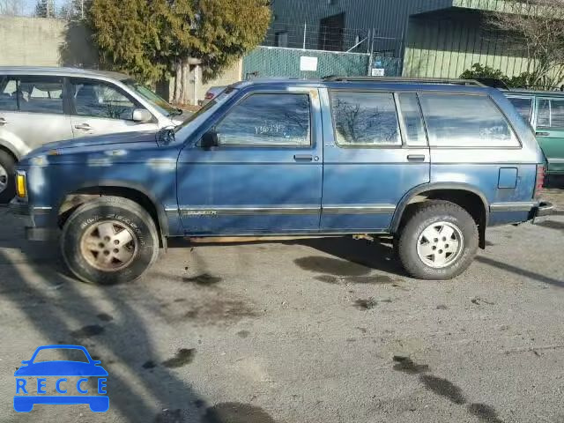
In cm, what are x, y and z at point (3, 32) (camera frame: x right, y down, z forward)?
(-950, -611, 1836)

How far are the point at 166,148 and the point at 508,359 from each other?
314 cm

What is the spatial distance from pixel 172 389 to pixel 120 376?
1.23 feet

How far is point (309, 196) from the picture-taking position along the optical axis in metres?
4.84

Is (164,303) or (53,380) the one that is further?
(164,303)

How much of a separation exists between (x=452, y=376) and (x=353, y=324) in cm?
93

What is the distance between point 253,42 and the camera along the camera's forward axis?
1761 centimetres

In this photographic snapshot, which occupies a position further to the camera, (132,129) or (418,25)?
(418,25)

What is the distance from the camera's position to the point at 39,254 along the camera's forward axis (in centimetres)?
563

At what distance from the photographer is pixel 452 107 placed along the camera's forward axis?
5.06 meters

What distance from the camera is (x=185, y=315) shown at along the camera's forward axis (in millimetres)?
4297

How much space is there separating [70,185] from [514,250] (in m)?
4.97

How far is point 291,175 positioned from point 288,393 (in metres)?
2.06

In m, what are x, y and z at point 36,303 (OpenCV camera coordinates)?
(-2.02, 0.76, 4.43)

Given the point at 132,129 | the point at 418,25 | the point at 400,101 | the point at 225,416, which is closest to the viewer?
the point at 225,416

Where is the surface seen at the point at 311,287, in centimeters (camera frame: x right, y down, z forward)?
(27, 71, 498)

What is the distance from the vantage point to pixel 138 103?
7395mm

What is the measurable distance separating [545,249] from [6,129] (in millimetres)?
7135

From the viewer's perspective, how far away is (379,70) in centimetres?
2136

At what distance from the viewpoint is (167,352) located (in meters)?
3.71

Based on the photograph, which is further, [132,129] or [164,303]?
[132,129]

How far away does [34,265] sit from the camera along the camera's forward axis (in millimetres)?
5289

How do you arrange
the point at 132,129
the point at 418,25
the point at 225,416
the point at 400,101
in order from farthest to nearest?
the point at 418,25, the point at 132,129, the point at 400,101, the point at 225,416
